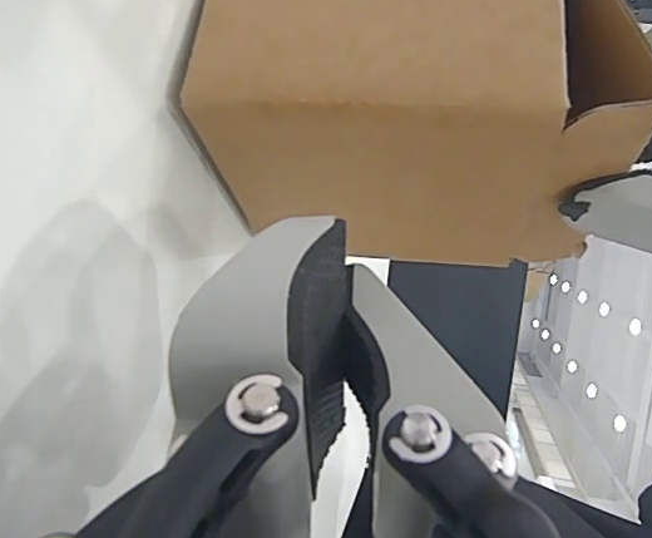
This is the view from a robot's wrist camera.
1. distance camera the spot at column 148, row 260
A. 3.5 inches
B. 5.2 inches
B
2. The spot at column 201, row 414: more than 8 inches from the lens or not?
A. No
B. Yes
A
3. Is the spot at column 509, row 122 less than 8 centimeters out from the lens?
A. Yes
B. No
B
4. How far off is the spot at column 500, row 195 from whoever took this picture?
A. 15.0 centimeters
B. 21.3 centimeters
A
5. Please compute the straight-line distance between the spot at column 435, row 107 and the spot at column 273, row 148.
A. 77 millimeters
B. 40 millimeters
B
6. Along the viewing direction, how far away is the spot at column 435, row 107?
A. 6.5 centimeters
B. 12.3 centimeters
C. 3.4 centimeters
B
